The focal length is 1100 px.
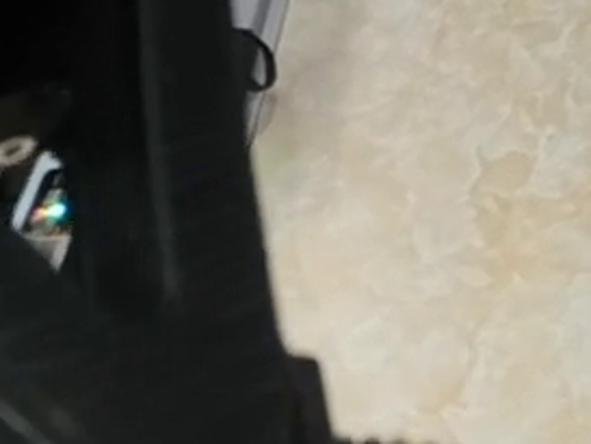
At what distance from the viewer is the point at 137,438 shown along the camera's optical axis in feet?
0.30

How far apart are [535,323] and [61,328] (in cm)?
39.1

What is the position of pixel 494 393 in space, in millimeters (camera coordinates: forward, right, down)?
(449, 81, 69)

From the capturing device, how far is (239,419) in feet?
0.32

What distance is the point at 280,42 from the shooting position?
628mm

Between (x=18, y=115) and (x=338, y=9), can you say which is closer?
(x=18, y=115)

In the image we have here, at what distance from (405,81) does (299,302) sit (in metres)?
0.14

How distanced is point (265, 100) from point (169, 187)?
0.50m

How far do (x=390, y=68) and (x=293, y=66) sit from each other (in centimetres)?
5.7

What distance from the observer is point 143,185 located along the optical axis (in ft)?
0.35

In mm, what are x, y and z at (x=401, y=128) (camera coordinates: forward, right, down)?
(559, 54, -47)

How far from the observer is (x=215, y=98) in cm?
10.7

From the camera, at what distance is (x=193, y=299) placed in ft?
0.33

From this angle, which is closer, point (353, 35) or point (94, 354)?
point (94, 354)

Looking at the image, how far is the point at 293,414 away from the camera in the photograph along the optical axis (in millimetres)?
102

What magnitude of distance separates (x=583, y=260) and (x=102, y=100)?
1.285ft

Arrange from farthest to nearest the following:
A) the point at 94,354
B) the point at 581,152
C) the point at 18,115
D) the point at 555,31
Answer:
the point at 555,31 → the point at 581,152 → the point at 18,115 → the point at 94,354

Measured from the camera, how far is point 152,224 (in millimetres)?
104

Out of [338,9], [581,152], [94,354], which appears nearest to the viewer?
[94,354]

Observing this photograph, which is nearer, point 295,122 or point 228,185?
point 228,185

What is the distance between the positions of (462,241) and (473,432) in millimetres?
97

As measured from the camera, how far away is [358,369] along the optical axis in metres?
0.47

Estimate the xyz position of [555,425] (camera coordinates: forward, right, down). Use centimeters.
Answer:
(43.2, 10.2, 8.0)
